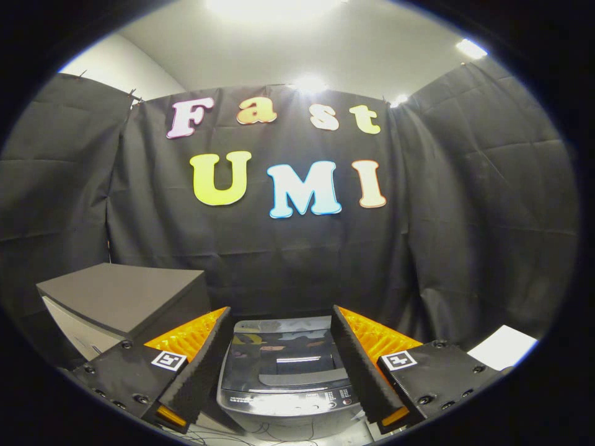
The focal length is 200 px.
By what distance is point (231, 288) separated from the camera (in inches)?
36.06

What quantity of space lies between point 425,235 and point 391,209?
264 mm

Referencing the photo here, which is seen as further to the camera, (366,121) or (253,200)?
(366,121)

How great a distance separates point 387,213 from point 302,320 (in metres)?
0.830

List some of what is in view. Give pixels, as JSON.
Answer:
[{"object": "white sheet", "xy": [504, 347]}, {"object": "small grey top-loading washing machine", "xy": [287, 387]}]

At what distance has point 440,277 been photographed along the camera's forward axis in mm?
777

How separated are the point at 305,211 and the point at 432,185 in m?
0.701

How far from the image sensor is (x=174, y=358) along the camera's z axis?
2.31 inches

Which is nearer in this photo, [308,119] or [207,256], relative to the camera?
[207,256]

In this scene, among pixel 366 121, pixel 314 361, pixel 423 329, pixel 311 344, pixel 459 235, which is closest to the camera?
pixel 314 361

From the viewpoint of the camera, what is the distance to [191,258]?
0.876 metres

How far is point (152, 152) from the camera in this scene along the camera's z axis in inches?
31.85

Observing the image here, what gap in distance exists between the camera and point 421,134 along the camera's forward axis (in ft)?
3.050

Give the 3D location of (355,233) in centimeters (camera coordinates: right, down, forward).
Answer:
(30.2, 5.9, 102.6)

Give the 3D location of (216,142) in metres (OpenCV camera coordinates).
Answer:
(-0.425, -0.503, 0.949)

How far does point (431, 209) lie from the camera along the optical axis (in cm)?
88.2

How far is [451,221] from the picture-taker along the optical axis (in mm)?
769

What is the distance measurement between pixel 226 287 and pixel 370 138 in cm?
126.9
